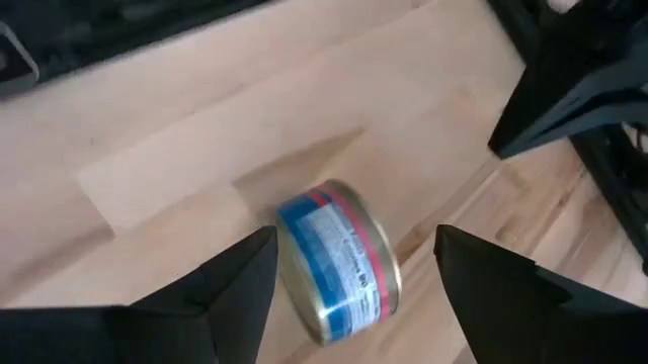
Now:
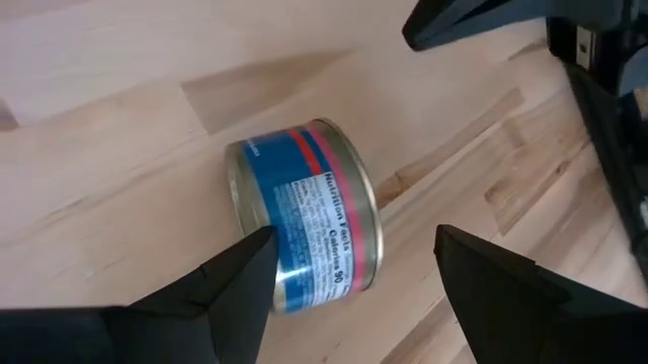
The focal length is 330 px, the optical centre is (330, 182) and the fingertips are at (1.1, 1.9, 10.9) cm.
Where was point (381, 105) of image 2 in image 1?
[394, 171]
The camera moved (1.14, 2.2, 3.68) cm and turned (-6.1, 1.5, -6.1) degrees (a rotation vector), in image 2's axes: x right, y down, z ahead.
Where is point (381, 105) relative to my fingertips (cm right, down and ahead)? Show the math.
In image 1: (394, 171)
Lens distortion: small
Corrected for the turn = (394, 171) rotated by (6.1, -1.5, 6.1) degrees = (388, 142)
Disparity in y = 142 - 105 = 37 px
Pixels from centre = 142 - 182 = -40 px
Depth = (focal length * move down - pixels from centre * move ahead) / disparity = (330 * 2.2 - (-40) * 3.68) / 37 = (726 - (-147.2)) / 37 = 873.2 / 37 = 23.6 cm
Right of the camera = (x - centre x) * depth / focal length = (381 - 330) * 23.6 / 330 = 3.6 cm
Down from the camera = (y - centre y) * depth / focal length = (105 - 182) * 23.6 / 330 = -5.5 cm
Offset = (right, down, depth) - fingertips = (3.6, -5.5, 23.6) - (1.1, 1.9, 10.9) = (2.5, -7.4, 12.7) cm
Between the fingers? no
